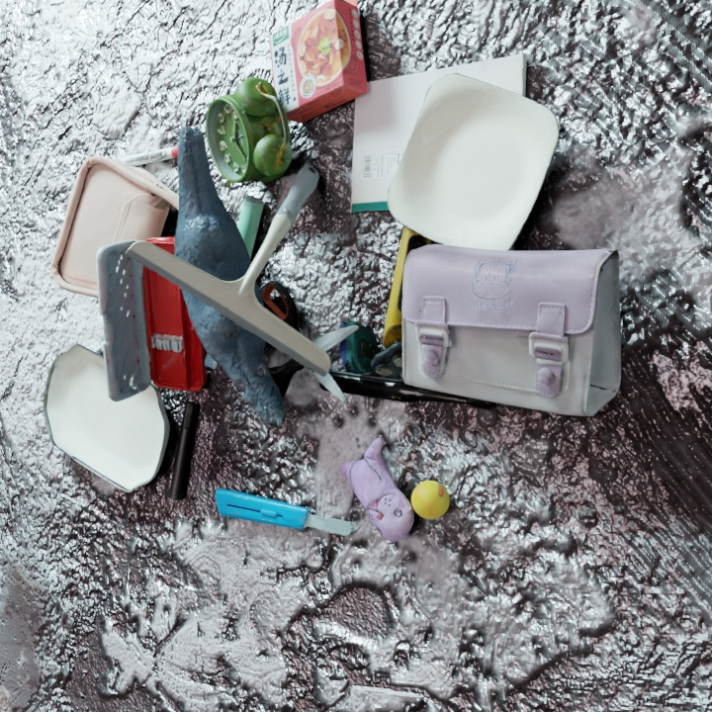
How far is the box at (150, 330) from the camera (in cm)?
113.7
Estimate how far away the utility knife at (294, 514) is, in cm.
109.4
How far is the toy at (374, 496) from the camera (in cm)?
99.1
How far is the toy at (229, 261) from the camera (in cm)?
106.3
